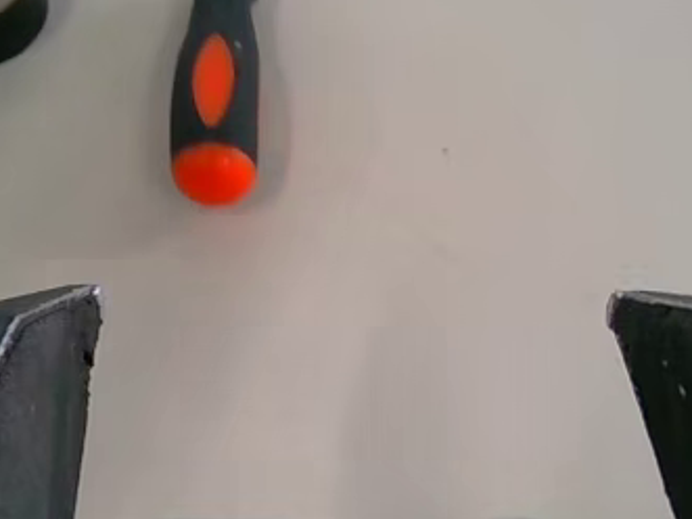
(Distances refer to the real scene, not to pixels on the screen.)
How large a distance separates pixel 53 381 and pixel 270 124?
0.181 m

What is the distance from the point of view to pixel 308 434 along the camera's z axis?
0.675 feet

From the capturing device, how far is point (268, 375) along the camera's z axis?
0.699ft

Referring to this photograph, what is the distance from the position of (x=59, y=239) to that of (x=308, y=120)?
3.25 inches

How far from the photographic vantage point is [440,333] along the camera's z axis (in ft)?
0.733

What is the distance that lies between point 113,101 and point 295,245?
0.075 metres

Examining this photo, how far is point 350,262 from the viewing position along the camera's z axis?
23.3 centimetres

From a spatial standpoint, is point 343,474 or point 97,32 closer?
point 343,474

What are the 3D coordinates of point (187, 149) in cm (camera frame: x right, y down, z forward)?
(-4.4, -3.0, 22.9)

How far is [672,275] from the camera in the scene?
0.775ft

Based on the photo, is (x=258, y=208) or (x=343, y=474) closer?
(x=343, y=474)

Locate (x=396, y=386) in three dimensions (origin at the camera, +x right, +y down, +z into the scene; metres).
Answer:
(0.013, 0.033, 0.215)

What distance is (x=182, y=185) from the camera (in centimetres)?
23.4

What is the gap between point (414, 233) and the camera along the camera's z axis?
240 mm

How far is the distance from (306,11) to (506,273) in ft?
0.367

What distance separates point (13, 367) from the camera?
2.81 inches

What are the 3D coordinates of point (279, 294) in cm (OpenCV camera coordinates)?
(-1.8, 0.9, 22.6)

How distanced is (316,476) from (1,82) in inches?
6.16

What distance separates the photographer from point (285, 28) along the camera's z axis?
0.273m
